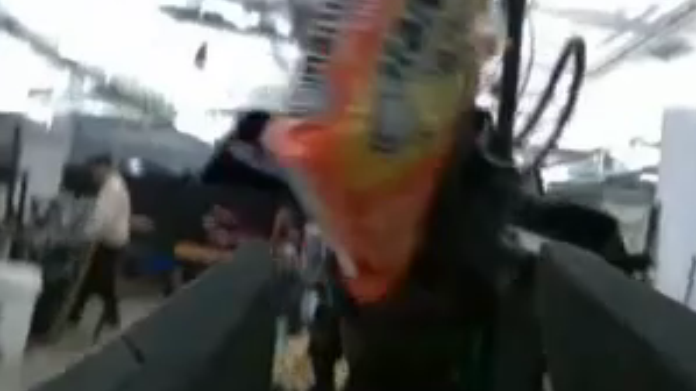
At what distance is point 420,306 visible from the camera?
1.057ft

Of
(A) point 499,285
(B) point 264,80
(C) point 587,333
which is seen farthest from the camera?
(B) point 264,80

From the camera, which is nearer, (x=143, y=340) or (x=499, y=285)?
(x=143, y=340)

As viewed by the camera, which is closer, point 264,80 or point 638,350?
point 638,350

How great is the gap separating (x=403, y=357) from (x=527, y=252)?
0.283 ft

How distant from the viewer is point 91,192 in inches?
214.02

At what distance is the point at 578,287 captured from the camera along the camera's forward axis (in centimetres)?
9.0

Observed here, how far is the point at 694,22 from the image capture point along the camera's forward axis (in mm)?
4253

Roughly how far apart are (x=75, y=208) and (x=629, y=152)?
12.521 ft

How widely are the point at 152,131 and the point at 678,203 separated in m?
3.580

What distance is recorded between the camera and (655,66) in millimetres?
4701

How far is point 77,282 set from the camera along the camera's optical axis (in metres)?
5.450

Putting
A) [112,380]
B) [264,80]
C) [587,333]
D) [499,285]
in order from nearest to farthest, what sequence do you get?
[112,380], [587,333], [499,285], [264,80]

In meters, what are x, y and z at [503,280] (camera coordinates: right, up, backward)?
(0.064, -0.034, -0.311)

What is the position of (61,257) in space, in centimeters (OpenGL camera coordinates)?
(-204.8, -43.7, -542.8)

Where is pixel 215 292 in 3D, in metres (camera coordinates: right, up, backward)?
(-0.015, -0.011, -0.086)

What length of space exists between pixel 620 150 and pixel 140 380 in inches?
198.77

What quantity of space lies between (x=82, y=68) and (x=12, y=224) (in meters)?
1.211

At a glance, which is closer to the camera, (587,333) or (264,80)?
(587,333)

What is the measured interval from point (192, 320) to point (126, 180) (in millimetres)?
5636

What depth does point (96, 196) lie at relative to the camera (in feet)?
17.853

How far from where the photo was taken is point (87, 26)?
535.4cm

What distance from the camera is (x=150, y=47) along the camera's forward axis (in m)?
5.468
